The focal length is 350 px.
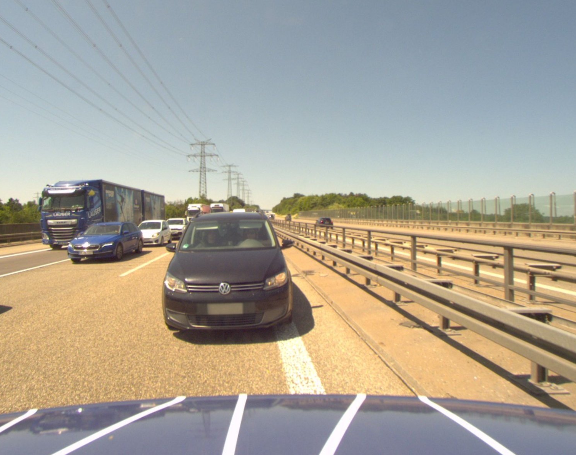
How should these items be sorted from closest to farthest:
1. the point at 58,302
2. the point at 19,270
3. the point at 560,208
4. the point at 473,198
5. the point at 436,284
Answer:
the point at 58,302, the point at 436,284, the point at 19,270, the point at 560,208, the point at 473,198

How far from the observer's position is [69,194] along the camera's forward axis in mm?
16877

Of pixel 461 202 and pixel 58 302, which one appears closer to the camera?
pixel 58 302

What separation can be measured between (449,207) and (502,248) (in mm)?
24914

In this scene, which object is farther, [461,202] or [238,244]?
[461,202]

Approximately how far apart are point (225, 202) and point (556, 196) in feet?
149

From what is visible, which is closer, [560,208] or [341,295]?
[341,295]

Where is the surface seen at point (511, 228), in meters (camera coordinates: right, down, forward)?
(19.50, 0.01, 34.46)

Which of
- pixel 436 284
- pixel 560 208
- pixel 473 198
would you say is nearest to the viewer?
pixel 436 284

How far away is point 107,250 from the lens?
11.7 meters

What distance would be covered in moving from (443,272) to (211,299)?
8157 mm

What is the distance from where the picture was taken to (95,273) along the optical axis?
10224 millimetres

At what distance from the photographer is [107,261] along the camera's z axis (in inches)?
514

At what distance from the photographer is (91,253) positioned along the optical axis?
11.4m

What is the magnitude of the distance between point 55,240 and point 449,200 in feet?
135

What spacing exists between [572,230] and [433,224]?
1898 centimetres

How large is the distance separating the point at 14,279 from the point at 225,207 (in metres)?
52.9

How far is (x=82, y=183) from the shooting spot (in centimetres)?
1770

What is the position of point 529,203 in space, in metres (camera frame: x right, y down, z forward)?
(19.95, -2.10, 32.71)

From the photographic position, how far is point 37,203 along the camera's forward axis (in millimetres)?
16828

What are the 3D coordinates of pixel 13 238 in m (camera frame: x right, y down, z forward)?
(-18.48, 0.76, 21.15)

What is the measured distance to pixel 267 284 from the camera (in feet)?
14.2

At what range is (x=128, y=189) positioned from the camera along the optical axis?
2366 centimetres
